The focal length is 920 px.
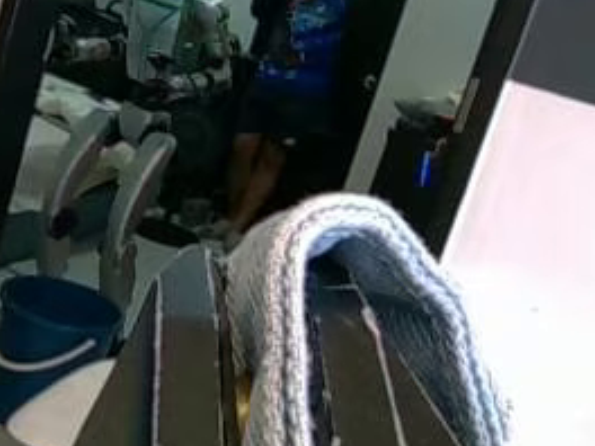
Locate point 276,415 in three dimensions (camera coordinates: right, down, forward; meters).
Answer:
(-0.002, 0.015, 0.075)

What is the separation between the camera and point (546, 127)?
4.038ft

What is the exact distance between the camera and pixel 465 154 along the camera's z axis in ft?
4.181

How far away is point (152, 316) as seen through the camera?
0.085 metres

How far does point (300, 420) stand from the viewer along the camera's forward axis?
7.5 cm

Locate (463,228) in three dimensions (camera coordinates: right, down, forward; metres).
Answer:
(0.219, 0.004, 1.265)

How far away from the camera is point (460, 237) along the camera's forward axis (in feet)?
4.156

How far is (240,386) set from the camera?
0.081m

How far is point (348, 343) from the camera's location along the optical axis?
87mm

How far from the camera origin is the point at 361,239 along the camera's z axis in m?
0.098

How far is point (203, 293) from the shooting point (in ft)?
0.288
